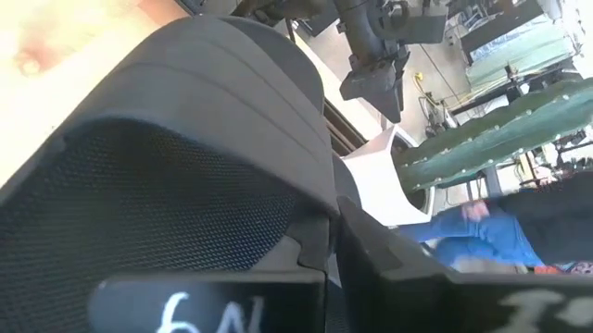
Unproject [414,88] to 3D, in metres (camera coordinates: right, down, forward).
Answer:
(1.452, -0.958, 3.643)

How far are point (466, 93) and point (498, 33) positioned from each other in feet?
2.962

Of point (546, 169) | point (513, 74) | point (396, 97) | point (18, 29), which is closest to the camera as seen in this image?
point (18, 29)

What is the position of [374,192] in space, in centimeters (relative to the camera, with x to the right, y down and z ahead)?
(10.9, 3.5, 41.2)

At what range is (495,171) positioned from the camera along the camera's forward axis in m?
3.015

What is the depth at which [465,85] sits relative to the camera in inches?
183.62

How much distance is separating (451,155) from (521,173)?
326.0 cm

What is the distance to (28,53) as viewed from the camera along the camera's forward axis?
0.887 ft

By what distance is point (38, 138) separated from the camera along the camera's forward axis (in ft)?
0.834

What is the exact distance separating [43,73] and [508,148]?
48.3 cm

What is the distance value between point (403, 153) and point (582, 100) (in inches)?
7.62

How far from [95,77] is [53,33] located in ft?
0.170

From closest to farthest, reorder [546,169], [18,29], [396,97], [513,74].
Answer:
[18,29] → [396,97] → [546,169] → [513,74]

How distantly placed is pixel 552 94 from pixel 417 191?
19.7 cm

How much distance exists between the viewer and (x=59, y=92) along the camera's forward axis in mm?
276

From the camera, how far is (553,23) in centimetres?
374.9

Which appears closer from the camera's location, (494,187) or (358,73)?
(358,73)

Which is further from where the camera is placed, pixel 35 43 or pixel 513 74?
pixel 513 74

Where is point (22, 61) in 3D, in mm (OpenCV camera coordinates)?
(-243, -94, 266)

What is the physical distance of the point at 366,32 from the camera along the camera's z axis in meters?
0.342

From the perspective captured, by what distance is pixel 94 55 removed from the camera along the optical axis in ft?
1.004

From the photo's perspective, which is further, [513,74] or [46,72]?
[513,74]

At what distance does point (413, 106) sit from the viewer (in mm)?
3415
